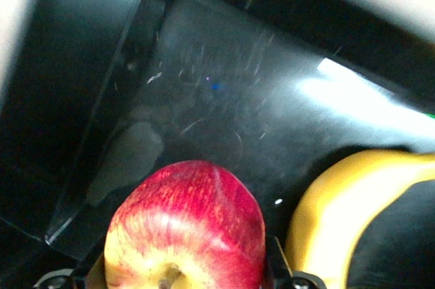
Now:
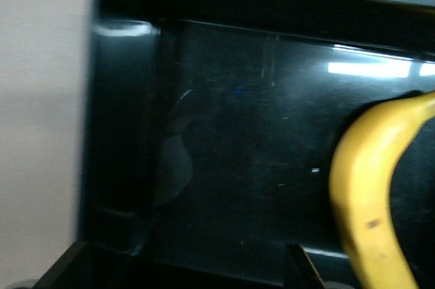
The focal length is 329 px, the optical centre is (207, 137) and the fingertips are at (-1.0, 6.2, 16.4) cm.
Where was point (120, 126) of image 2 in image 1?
[62, 91]
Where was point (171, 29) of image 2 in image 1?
out of view
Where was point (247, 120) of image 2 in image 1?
[220, 125]
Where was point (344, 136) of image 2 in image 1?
[324, 175]
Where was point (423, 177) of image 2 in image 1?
[386, 238]
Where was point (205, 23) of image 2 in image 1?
out of view
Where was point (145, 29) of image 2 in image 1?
out of view
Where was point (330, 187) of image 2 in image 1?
[291, 226]
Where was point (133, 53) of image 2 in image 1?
[104, 6]
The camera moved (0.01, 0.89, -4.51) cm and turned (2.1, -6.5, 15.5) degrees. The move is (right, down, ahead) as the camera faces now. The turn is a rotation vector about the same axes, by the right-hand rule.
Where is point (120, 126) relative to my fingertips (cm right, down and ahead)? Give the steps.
Match in image 1: (62, 91)
Lens distortion: small
Corrected for the turn = (62, 91) rotated by (-2.1, 6.5, -15.5) degrees = (100, 138)
Shift in x = 100 - 120 = -20 px
Pixels from centre = 100 - 207 = -107 px
Depth = (focal length * move right - pixels from centre * move ahead) / shift = (329 * 0.01 - (-107) * (-4.51)) / (-20) = (3.29 - 482.57) / (-20) = -479.28 / (-20) = 24.0 cm
Right of the camera = (x - centre x) * depth / focal length = (120 - 207) * 24.0 / 329 = -6.3 cm
Down from the camera = (y - centre y) * depth / focal length = (126 - 137) * 24.0 / 329 = -0.8 cm
From the fingertips = (right, down, depth) - fingertips = (-6.3, -0.8, 24.0) - (-1.0, 6.2, 16.4) = (-5.3, -7.0, 7.6) cm
Would closing now pinch that exact spot? no
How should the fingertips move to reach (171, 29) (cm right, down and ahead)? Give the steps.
Match in image 1: out of view, so can't triangulate
Depth by eye ~ 27.1 cm
Right of the camera ~ -3.1 cm
Down from the camera ~ -9.0 cm
From the fingertips = (right, down, depth) - fingertips = (-3.1, -9.0, 27.1) - (-1.0, 6.2, 16.4) = (-2.1, -15.2, 10.7) cm
Would closing now pinch that exact spot? no
